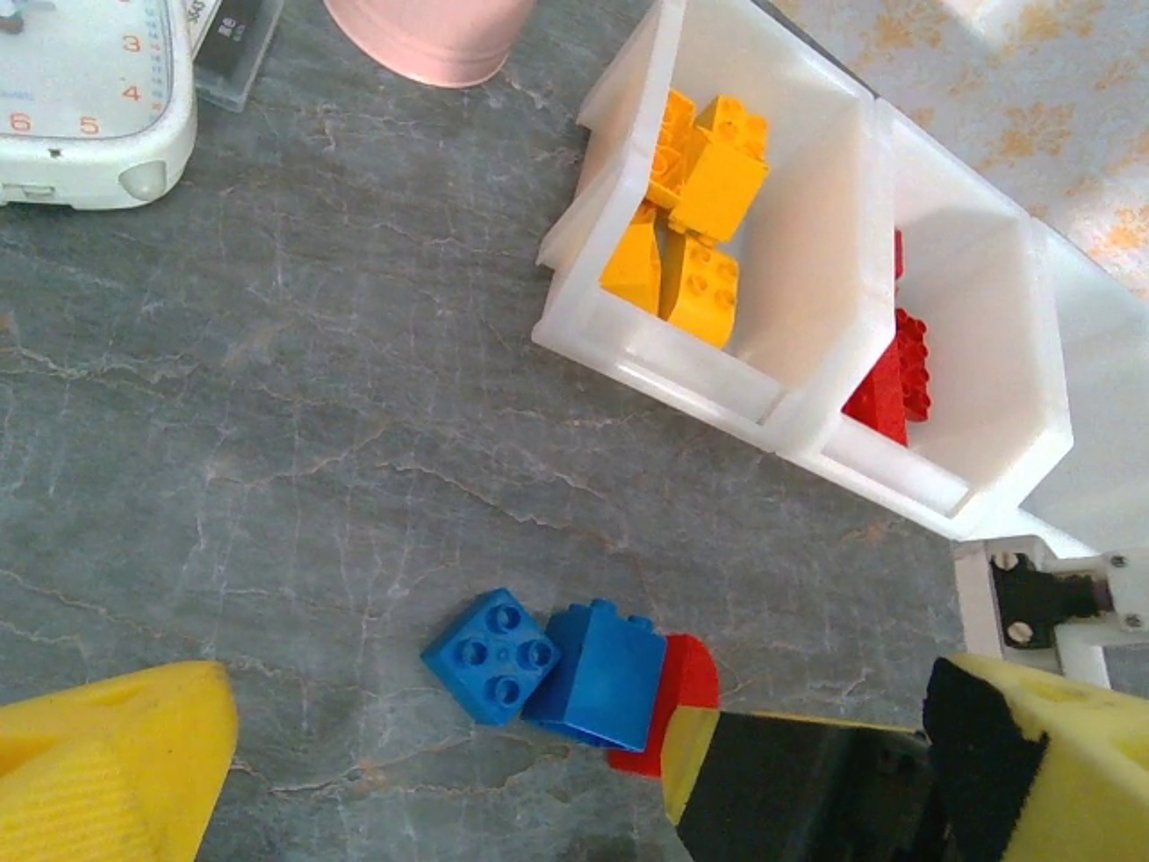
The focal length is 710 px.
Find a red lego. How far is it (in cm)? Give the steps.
Position in the image: (688, 683)
Edge pixels: (640, 773), (705, 647)
Span in the image = √((705 − 640)² + (773 − 647)²) = 142 px
Physical span ≈ 4.7 cm
Distance = focal length × physical span / span in the image = 710 × 4.7 / 142 = 23.5 cm
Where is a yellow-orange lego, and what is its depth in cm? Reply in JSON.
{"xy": [632, 277], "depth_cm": 29.3}
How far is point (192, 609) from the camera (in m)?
0.208
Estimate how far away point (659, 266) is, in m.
0.323
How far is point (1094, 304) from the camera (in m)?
0.415
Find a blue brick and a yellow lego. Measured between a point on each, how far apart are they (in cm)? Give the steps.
Blue brick: at (492, 656), depth ≈ 22.7 cm
Yellow lego: at (701, 277), depth ≈ 32.0 cm
Gap in the image plane ≈ 16.5 cm
Depth gap = 32.0 − 22.7 = 9.3 cm
Distance = √(gap in the image plane² + depth gap²) = √(16.5² + 9.3²) = 18.9 cm
